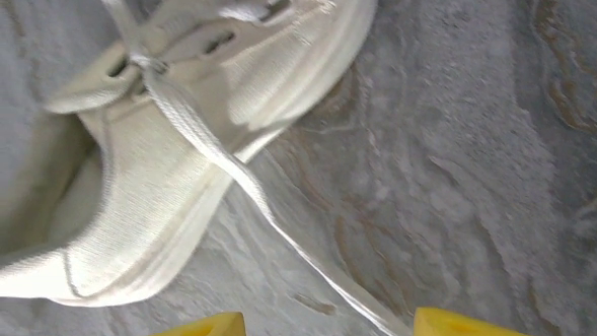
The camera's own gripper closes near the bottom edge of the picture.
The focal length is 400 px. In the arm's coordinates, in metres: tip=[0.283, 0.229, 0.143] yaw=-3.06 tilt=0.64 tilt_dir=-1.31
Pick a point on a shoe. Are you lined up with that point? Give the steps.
Shoe: at (152, 169)
Spot straight below the gripper: (361, 286)
Error right in the picture ≈ -0.084 m
Error up in the picture ≈ 0.055 m
Picture right, in the arm's axes = (cos(yaw), sin(yaw)) = (cos(-3.06), sin(-3.06)) = (-0.997, -0.082)
Picture up, in the arm's axes = (-sin(yaw), cos(yaw)) = (0.082, -0.997)
Move = error right × picture right + error up × picture up = -0.084 × (-0.997, -0.082) + 0.055 × (0.082, -0.997) = (0.088, -0.048) m
Goal = tip + move = (0.283, 0.229) + (0.088, -0.048) = (0.371, 0.181) m
Length of the move = √(0.088² + (-0.048)²) = 0.100 m
Lined up (within 0.02 m)? 0.100 ≥ 0.02, so no
